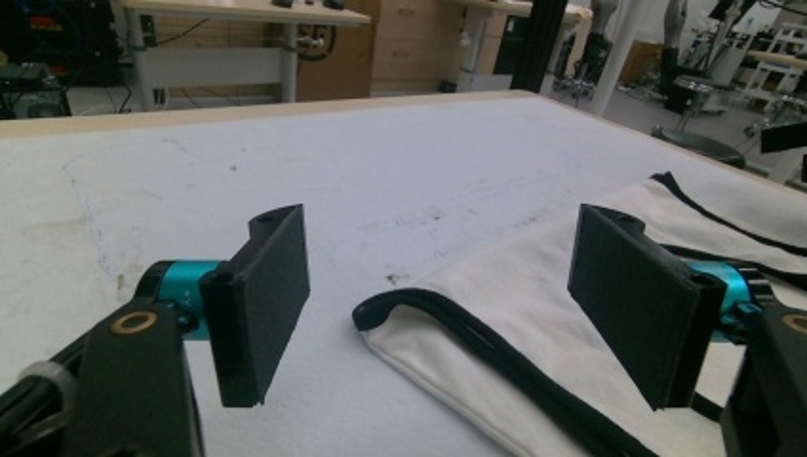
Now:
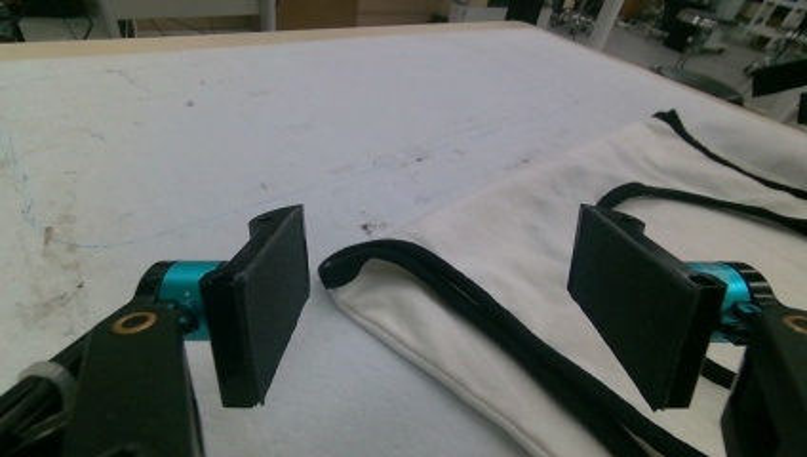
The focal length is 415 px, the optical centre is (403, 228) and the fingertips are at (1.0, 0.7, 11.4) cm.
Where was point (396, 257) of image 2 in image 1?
[420, 303]
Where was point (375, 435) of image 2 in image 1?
out of view
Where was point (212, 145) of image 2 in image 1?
[253, 205]
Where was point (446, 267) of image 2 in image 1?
[463, 313]
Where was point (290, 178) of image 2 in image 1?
[322, 234]
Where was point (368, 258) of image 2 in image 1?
[395, 304]
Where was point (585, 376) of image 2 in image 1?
[593, 412]
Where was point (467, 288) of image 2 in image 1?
[483, 332]
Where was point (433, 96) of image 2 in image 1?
[446, 160]
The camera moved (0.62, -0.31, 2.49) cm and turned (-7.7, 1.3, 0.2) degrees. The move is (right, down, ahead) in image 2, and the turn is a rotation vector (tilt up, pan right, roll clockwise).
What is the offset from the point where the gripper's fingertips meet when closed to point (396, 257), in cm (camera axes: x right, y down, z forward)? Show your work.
Match in image 1: (420, 303)
Lens distortion: small
With the camera's turn undone = (420, 303) rotated by (7.7, -1.3, -0.2) degrees = (411, 246)
Parallax in x = 411 - 396 = 15 px
Pixels from centre = 411 - 403 = 8 px
Depth = (focal length * move right - pixels from centre * move ahead) / parallax = (415 * 0.62 - 8 * 2.49) / 15 = (257.3 - 19.92) / 15 = 237.38 / 15 = 15.8 cm
Right of the camera = (x - centre x) * depth / focal length = (396 - 403) * 15.8 / 415 = -0.3 cm
Down from the camera = (y - centre y) * depth / focal length = (257 - 228) * 15.8 / 415 = 1.1 cm
Offset = (right, down, depth) - fingertips = (-0.3, 1.1, 15.8) - (1.0, 0.7, 11.4) = (-1.3, 0.4, 4.4) cm
Would closing now pinch that exact spot? no
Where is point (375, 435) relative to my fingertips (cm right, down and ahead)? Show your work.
Match in image 1: out of view, so can't triangulate
Depth: about 12.5 cm
Right of the camera = (x - centre x) * depth / focal length = (375 - 403) * 12.5 / 415 = -0.8 cm
Down from the camera = (y - centre y) * depth / focal length = (435 - 228) * 12.5 / 415 = 6.2 cm
Offset = (right, down, depth) - fingertips = (-0.8, 6.2, 12.5) - (1.0, 0.7, 11.4) = (-1.8, 5.5, 1.1) cm
Would closing now pinch that exact spot? no
